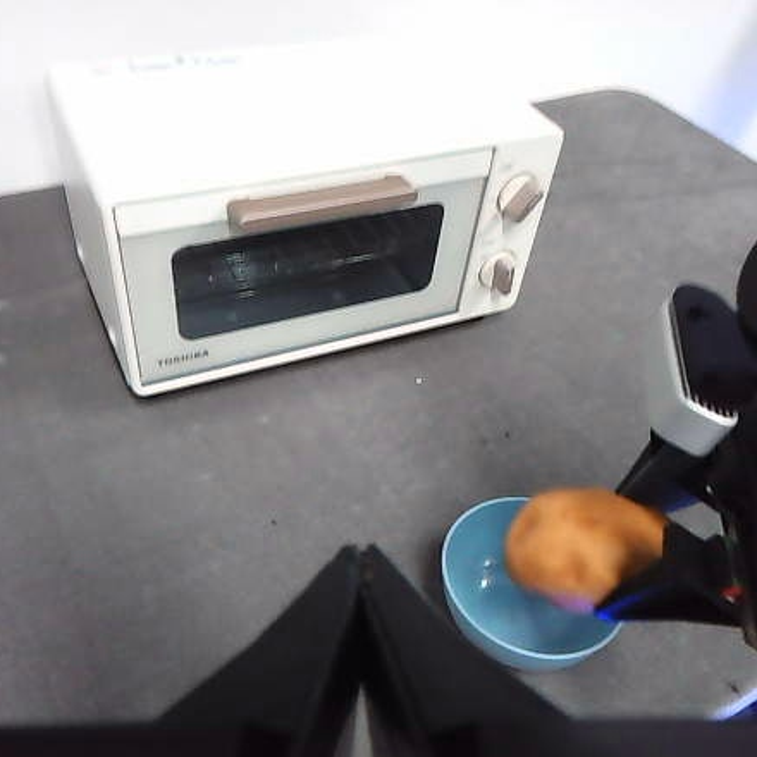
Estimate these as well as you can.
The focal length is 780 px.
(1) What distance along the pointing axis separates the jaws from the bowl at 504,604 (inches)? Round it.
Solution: about 14 inches
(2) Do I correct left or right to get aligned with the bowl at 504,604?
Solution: right
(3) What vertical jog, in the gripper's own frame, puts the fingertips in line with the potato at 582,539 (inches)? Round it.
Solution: down: 5 inches
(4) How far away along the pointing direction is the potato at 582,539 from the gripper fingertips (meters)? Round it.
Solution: about 0.26 meters
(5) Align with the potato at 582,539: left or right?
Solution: right
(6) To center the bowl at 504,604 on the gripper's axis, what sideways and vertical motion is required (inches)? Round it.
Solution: right: 4 inches, then down: 9 inches
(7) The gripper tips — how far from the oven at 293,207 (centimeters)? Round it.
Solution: about 44 centimeters
